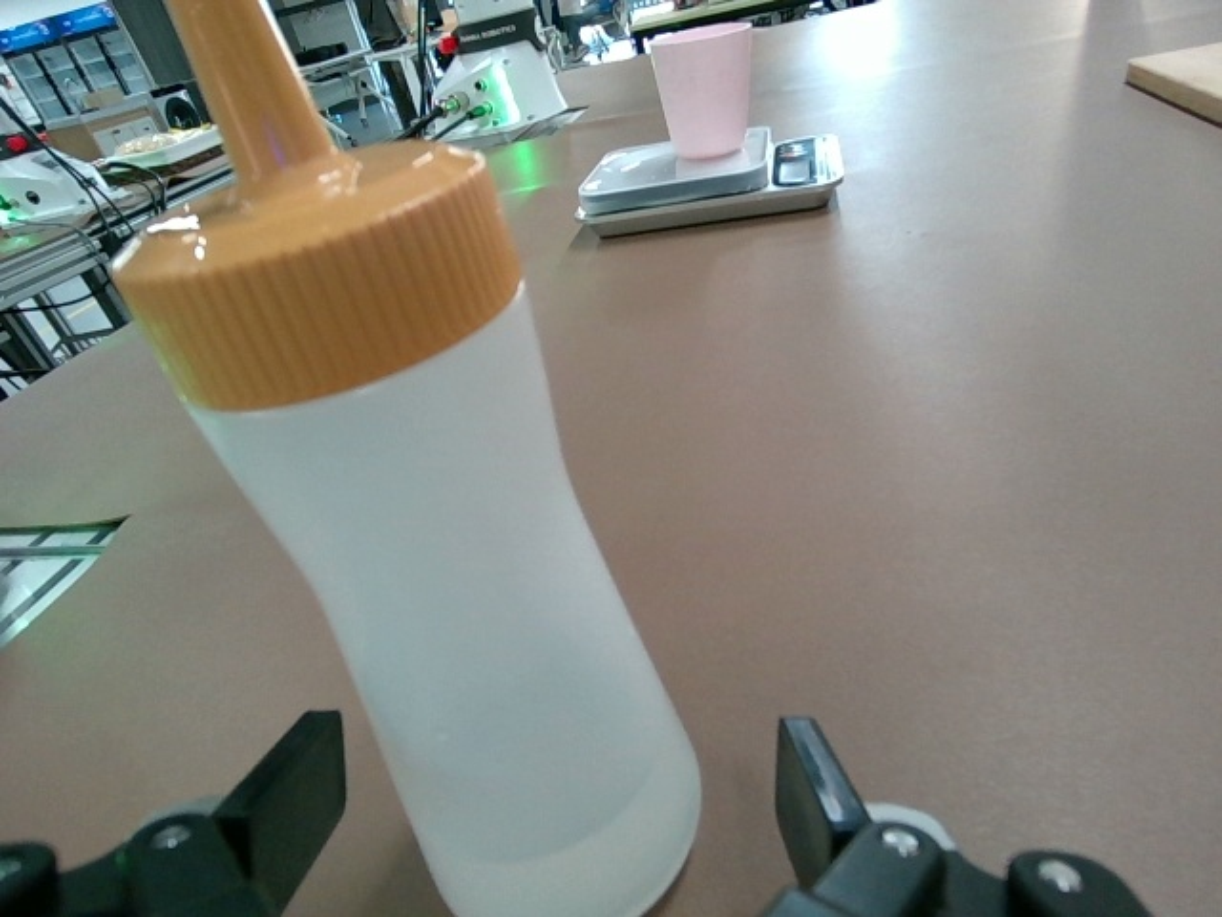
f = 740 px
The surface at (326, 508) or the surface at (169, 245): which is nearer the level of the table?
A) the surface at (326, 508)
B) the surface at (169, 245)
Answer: A
